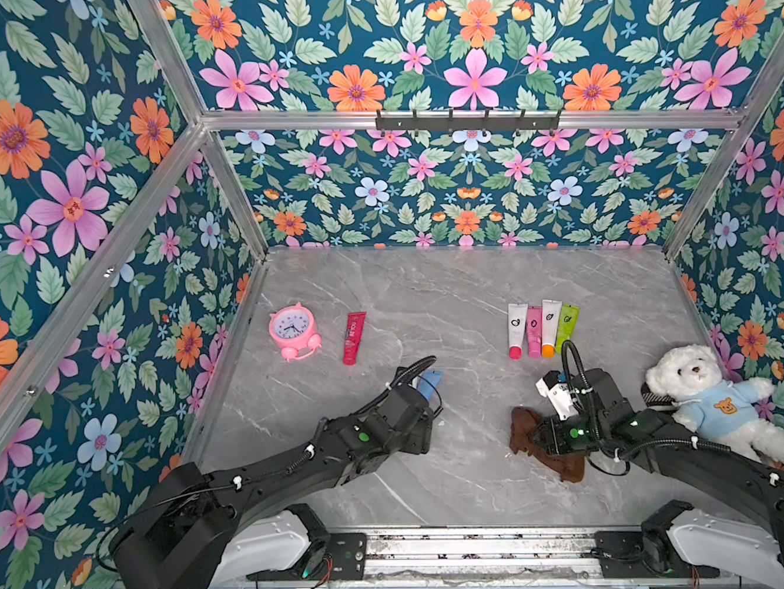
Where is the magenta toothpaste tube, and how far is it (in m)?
(356, 322), 1.055 m
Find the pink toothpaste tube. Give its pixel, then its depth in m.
(533, 320), 1.050 m
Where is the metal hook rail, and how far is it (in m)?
(415, 122), 0.934 m
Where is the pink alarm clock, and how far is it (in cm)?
(293, 328), 102.2 cm
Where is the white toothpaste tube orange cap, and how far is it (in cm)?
(550, 310), 107.3 cm
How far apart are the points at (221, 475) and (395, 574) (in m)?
0.42
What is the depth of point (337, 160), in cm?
103.8
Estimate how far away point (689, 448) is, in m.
0.56
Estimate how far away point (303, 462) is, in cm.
53.1
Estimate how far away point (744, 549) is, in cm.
52.2
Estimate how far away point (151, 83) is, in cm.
81.9
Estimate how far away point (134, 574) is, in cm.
41.7
